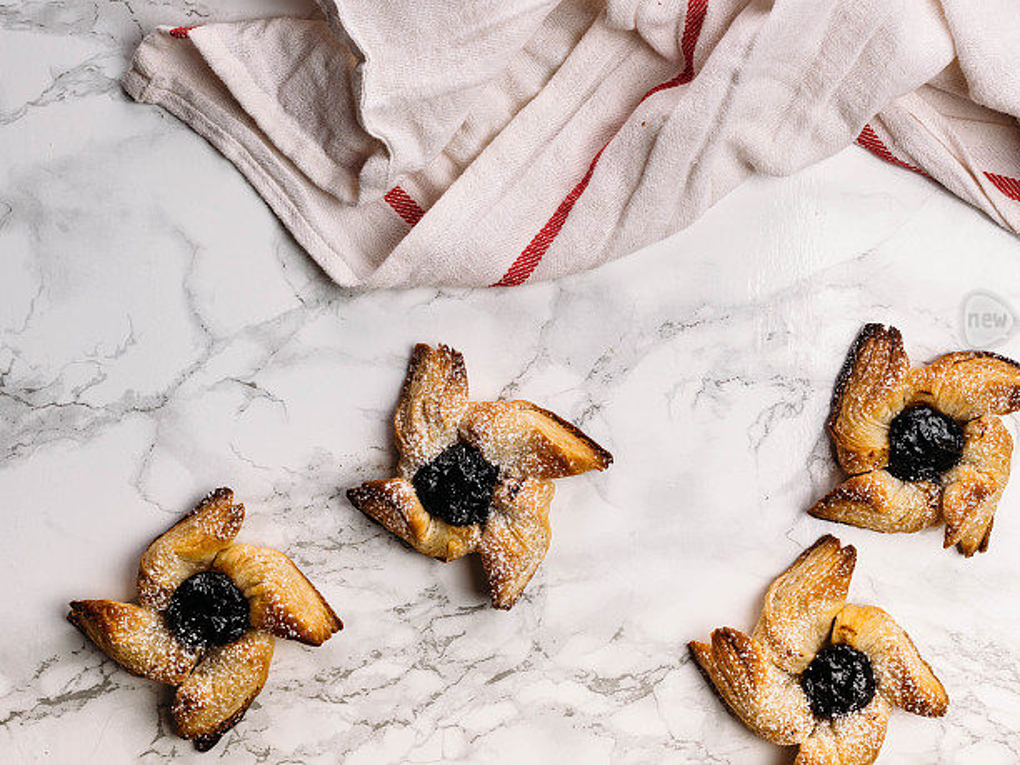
[request] Depth estimate for the jam center of pastry at x=207, y=610, please.
a. 65.1 cm b. 36.5 cm
[reply] a. 65.1 cm
[request] Depth to the golden brown puff pastry at x=209, y=617, please.
a. 35.0 cm b. 18.8 cm c. 121.3 cm d. 65.2 cm
[reply] d. 65.2 cm
[request] How far apart, point to point, are the golden brown puff pastry at x=209, y=617 and the spot at x=519, y=232?
a. 13.1 cm b. 9.1 cm c. 18.9 cm
[reply] c. 18.9 cm
[request] What's the range from the camera to the dark prune jam filling at x=457, y=485?
a. 66.0 cm b. 31.2 cm c. 45.4 cm
[reply] a. 66.0 cm
[request] how far away is the spot at x=770, y=435 from the camera in this shot
a. 133.5 cm b. 69.8 cm
[reply] b. 69.8 cm
[request] Straight-line distance, the jam center of pastry at x=207, y=610 to the dark prune jam filling at x=457, y=485?
a. 2.8 cm b. 5.4 cm c. 20.4 cm d. 10.5 cm
[reply] d. 10.5 cm
[request] The spot at x=670, y=25 to the spot at x=770, y=435, how far?
a. 8.5 cm b. 17.0 cm
[reply] b. 17.0 cm
